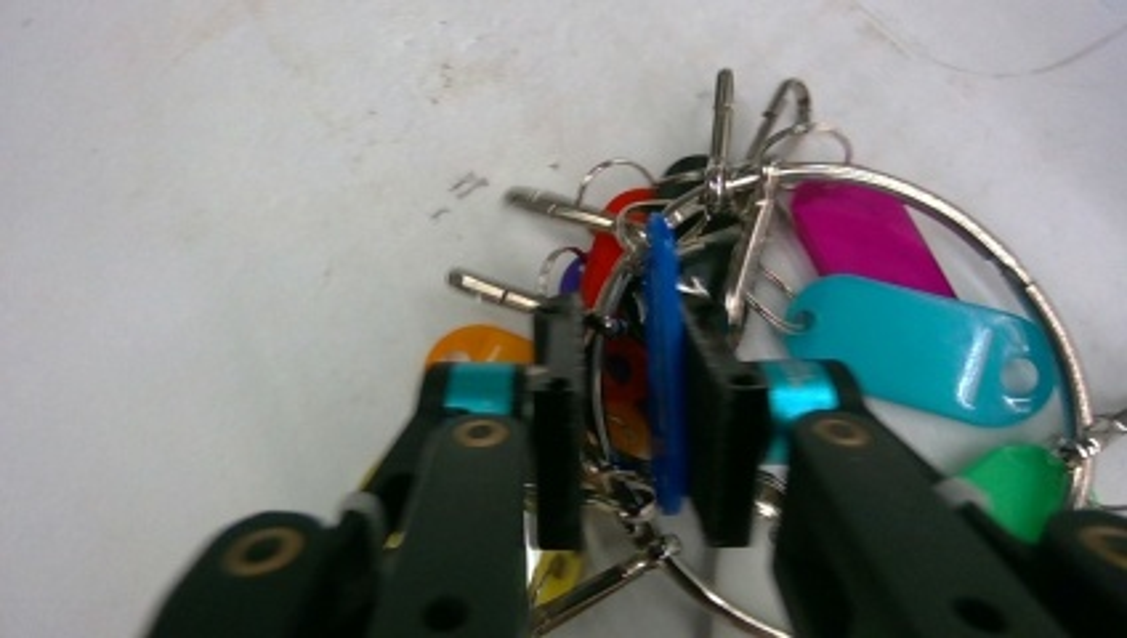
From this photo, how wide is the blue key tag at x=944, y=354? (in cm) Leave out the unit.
2.1
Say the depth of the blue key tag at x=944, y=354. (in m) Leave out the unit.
0.105
